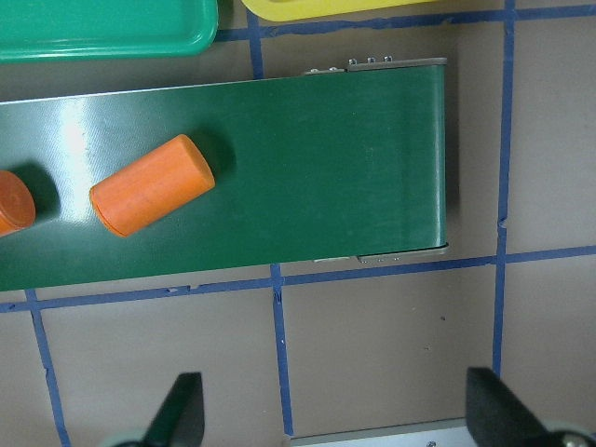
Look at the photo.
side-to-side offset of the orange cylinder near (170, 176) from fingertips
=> The side offset from the fingertips to the orange cylinder near (170, 176) works out to 10.9 centimetres left.
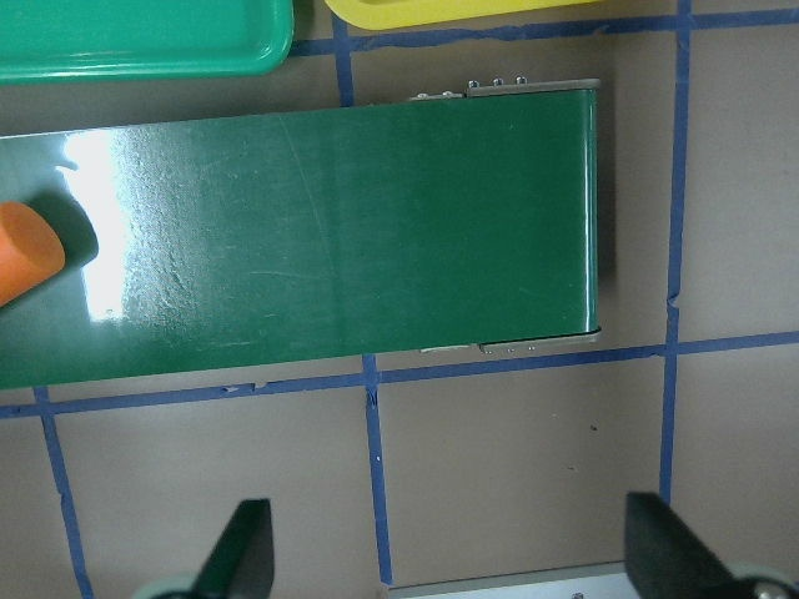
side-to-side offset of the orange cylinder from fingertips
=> The side offset from the fingertips to the orange cylinder works out to 21.8 centimetres left.
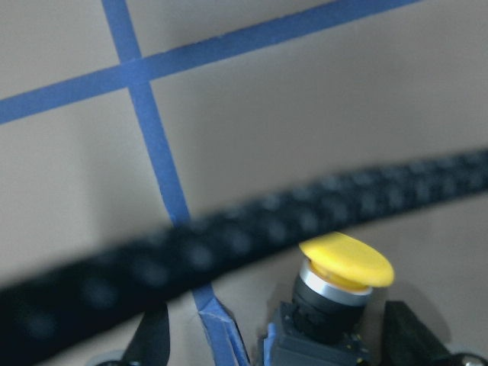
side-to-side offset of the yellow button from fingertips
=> The side offset from the fingertips to the yellow button works out to 2.6 centimetres right.
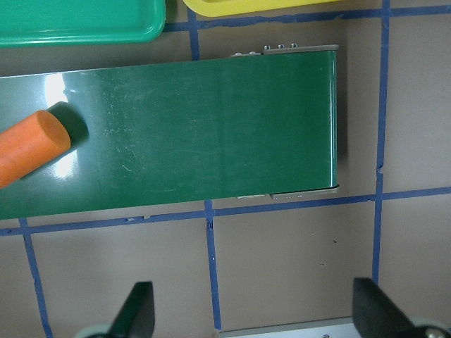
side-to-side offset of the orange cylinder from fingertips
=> The side offset from the fingertips to the orange cylinder works out to 19.9 centimetres left.
